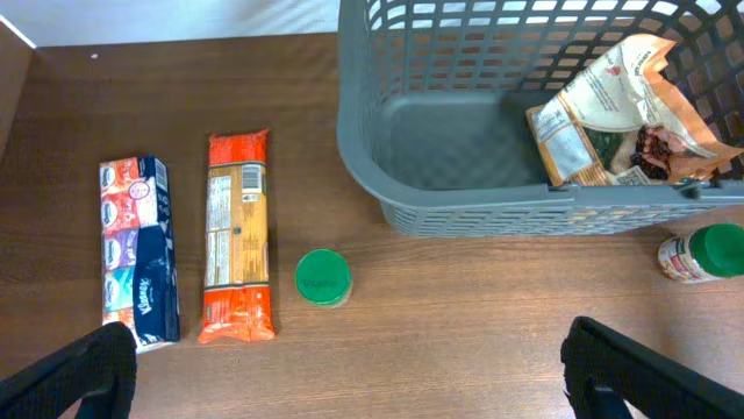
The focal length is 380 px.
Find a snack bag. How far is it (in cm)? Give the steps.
Position in the image: (236, 275)
Edge pixels: (230, 136), (236, 337)
Size in pixels = √((236 - 230)² + (337 - 136)²) = 201 px
Real size ≈ 29.2 cm
Depth = focal length · real size / size in pixels = 380 · 29.2 / 201 = 55.2 cm
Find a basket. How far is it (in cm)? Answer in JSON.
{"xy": [450, 63], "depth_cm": 52.5}
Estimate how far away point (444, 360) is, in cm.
49.7
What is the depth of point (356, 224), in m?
0.558
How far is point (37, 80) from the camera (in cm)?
64.3
